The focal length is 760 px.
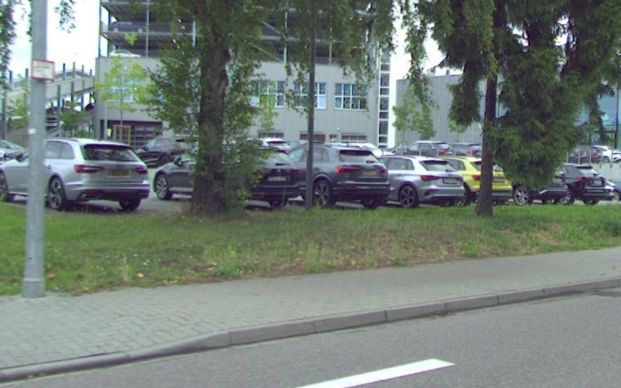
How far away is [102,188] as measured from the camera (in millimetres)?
14800

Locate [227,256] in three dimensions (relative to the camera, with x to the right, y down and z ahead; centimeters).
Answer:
(-109, 80, 1015)

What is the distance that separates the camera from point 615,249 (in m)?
14.8

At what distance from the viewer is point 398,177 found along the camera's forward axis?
20462 millimetres

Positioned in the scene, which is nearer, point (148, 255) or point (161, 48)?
point (148, 255)

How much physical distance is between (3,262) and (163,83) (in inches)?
201

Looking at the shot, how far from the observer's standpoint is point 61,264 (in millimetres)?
9222

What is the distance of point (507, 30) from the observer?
14918 mm

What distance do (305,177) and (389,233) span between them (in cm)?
436

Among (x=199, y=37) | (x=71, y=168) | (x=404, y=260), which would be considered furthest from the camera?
(x=71, y=168)

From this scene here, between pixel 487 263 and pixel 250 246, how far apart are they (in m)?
3.83

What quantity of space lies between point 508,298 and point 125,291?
184 inches

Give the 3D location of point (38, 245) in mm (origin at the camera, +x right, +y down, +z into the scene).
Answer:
(-3523, 635, 9953)

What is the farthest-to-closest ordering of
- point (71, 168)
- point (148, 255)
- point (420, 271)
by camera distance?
point (71, 168), point (420, 271), point (148, 255)

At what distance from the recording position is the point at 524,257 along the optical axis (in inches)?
508

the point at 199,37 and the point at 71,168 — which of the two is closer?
the point at 199,37

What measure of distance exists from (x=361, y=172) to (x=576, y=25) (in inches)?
234

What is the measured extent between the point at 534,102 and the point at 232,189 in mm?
6140

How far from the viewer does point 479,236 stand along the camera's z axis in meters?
14.1

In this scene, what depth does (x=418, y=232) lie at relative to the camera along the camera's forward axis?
44.2ft

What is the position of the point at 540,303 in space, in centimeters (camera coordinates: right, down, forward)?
(286, 131, 943)

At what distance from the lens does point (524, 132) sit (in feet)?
49.4

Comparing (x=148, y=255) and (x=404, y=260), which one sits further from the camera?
(x=404, y=260)
